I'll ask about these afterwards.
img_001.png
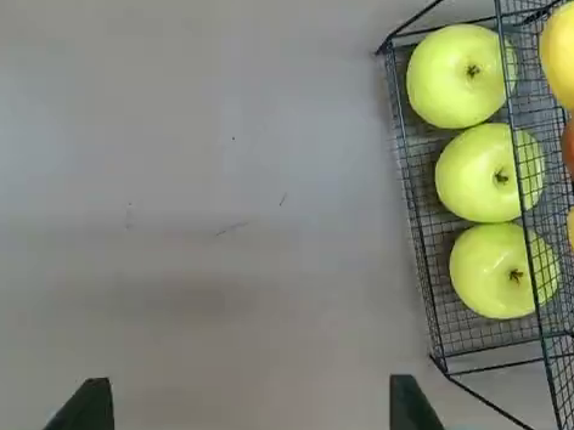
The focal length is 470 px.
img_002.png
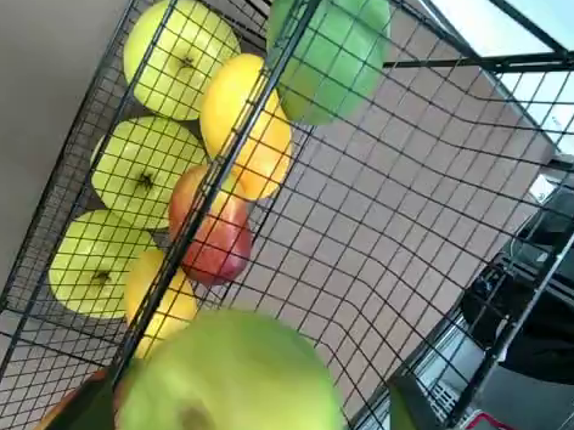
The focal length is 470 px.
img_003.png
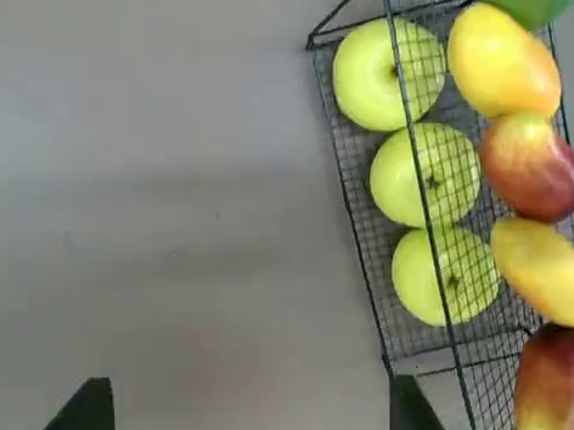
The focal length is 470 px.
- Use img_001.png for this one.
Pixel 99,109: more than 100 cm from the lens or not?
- no
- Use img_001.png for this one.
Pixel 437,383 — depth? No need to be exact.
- The camera is 61 cm from pixel 437,383.
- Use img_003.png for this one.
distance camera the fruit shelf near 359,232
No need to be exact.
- It's about 57 cm away.
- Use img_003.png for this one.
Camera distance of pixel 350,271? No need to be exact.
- Its depth is about 58 cm.
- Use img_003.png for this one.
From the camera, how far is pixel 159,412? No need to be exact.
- Looks like 61 cm.
